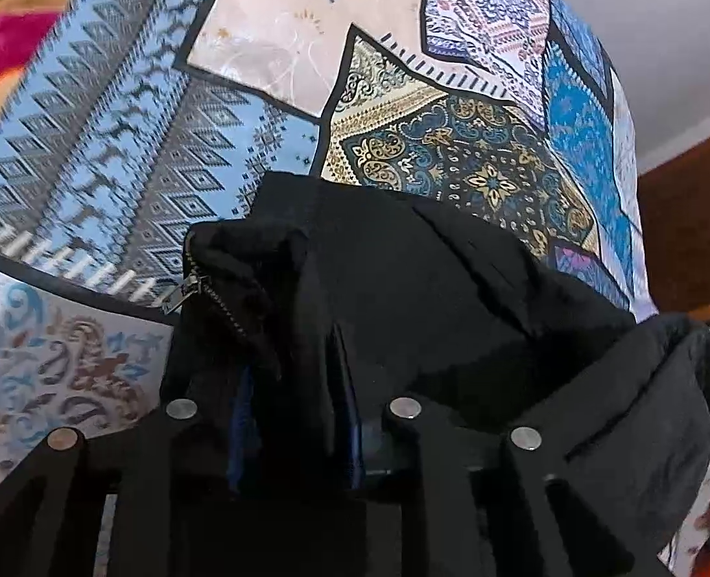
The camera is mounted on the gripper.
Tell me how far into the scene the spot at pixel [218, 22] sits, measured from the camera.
around 7.0 inches
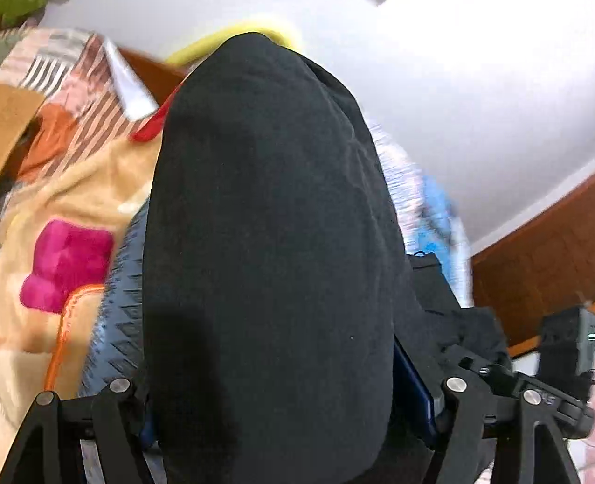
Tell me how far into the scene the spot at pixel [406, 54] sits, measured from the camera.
around 37.1 inches
